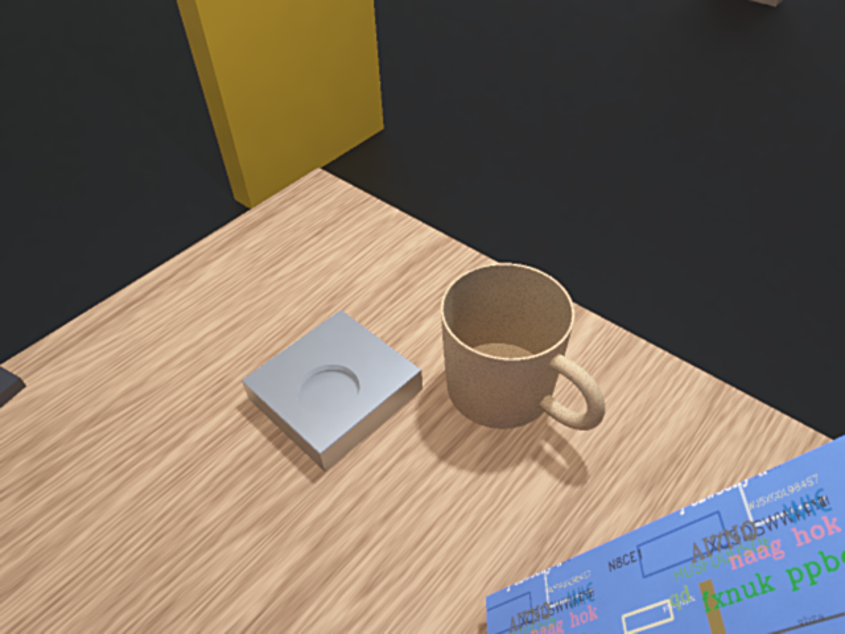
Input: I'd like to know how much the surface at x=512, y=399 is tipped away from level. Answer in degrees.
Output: 87
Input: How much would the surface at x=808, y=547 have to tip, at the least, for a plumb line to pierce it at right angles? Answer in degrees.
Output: 53
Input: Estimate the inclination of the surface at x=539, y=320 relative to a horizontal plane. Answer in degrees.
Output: 87
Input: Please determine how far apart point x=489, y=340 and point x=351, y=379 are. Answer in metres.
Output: 0.100
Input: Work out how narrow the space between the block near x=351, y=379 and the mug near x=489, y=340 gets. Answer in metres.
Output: 0.015
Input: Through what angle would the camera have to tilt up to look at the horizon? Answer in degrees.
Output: 47
